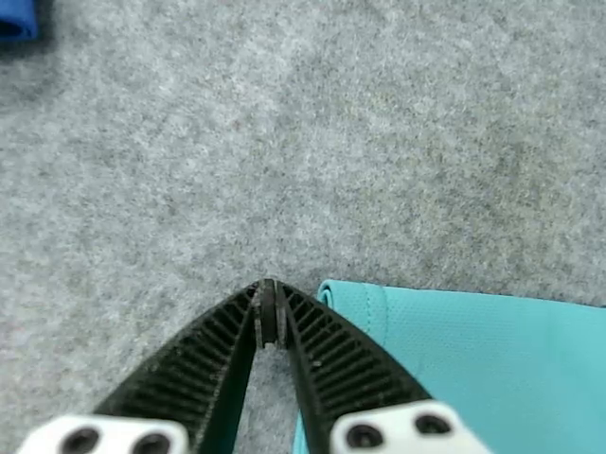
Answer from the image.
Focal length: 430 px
**Question:** Estimate how far the grey table @ x=283, y=122 lies from point x=576, y=81 in the physical scene.
A. 6.3cm
B. 12.2cm
C. 3.3cm
**Answer:** B. 12.2cm

**Question:** Estimate how far point x=190, y=192 lies from the teal shirt @ x=463, y=359 in the physical scene.
A. 10.6cm
B. 5.3cm
C. 21.5cm
D. 2.6cm
**Answer:** A. 10.6cm

**Question:** Estimate how far point x=106, y=44 lies from point x=130, y=263 in the physical scene.
A. 12.8cm
B. 7.7cm
**Answer:** B. 7.7cm

**Question:** Estimate how far point x=231, y=405 lies from point x=148, y=408 in the physical scene.
**Answer:** 2.1cm

**Question:** From this vantage point, how far off is the grey table @ x=283, y=122?
A. 15.7cm
B. 9.0cm
**Answer:** A. 15.7cm

**Question:** Assess if point x=231, y=405 is at a larger distance from the camera than point x=106, y=44.
A. No
B. Yes
**Answer:** A. No

**Question:** Please tell me the depth of the teal shirt @ x=463, y=359 as seen from the camera.
A. 24.0cm
B. 13.9cm
**Answer:** B. 13.9cm

